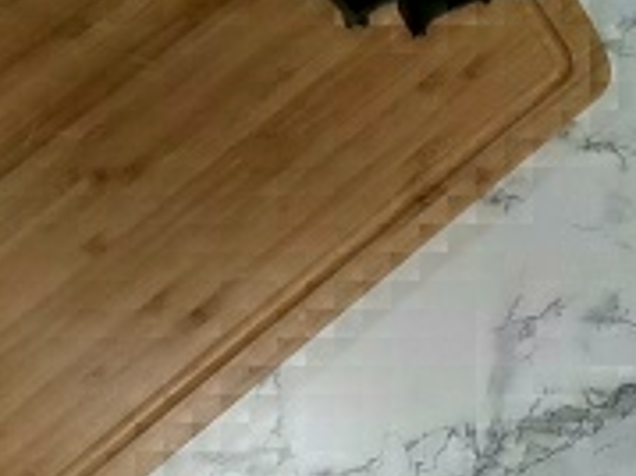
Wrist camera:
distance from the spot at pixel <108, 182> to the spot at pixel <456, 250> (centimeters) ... 15.5
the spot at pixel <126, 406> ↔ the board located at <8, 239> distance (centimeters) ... 8.6
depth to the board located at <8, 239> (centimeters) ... 45.2
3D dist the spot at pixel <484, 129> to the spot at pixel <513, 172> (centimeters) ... 2.9
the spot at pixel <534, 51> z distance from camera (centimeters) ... 48.9
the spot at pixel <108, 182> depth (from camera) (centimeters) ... 46.0
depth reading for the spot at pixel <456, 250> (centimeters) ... 49.1
